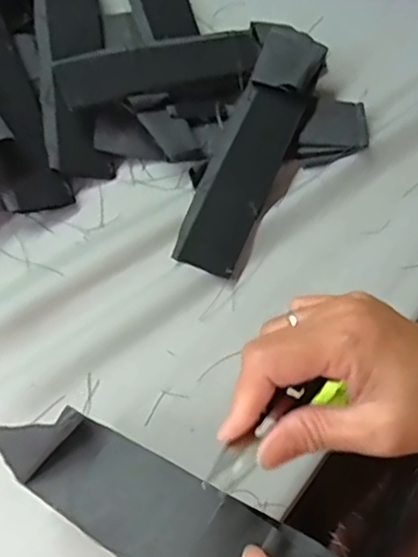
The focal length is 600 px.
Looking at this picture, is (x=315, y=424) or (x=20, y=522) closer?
(x=315, y=424)

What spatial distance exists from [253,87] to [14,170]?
17.6 centimetres

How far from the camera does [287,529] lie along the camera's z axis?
0.27 meters

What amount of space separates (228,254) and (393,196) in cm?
13.4

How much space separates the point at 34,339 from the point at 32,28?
0.25 meters

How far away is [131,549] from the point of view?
0.26m

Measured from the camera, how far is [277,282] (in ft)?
1.34

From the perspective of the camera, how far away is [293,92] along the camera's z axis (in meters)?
0.44

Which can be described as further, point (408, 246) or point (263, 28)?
point (263, 28)

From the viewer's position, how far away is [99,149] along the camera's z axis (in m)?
0.46

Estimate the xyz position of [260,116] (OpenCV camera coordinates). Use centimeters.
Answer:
(3.9, -11.4, 44.4)

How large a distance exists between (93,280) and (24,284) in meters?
0.04

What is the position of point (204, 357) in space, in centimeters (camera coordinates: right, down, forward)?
(-0.2, 5.3, 39.2)

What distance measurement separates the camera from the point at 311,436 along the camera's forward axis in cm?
24.7

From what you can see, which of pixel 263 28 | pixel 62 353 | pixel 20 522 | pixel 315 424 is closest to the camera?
pixel 315 424

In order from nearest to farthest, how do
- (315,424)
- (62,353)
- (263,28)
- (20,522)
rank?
(315,424) → (20,522) → (62,353) → (263,28)

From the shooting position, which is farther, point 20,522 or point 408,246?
point 408,246

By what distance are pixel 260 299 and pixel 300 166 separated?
0.11m

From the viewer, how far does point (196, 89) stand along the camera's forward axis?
468 mm

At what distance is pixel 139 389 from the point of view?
15.26 inches

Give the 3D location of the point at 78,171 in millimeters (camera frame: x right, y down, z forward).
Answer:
(-88, -72, 454)

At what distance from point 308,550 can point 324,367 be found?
0.285ft

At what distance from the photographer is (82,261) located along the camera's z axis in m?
0.43
